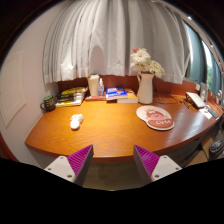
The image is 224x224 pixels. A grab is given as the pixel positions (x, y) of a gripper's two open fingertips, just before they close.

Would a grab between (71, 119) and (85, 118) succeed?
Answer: Yes

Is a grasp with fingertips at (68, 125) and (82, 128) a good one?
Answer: Yes

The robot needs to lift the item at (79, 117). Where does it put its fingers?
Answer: [[68, 122], [83, 123]]

